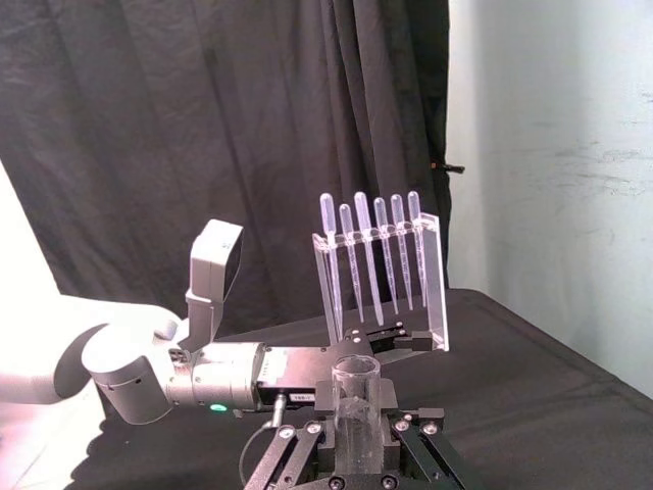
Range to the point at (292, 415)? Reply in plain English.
I'd estimate 18.7 inches.
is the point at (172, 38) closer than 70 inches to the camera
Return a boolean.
true
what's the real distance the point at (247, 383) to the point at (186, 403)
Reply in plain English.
I get 2.3 inches.
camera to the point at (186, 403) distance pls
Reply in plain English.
Approximately 13.2 inches.
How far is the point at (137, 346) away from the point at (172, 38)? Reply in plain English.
Roughly 38.8 inches in a straight line.
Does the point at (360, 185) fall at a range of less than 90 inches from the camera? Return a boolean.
true
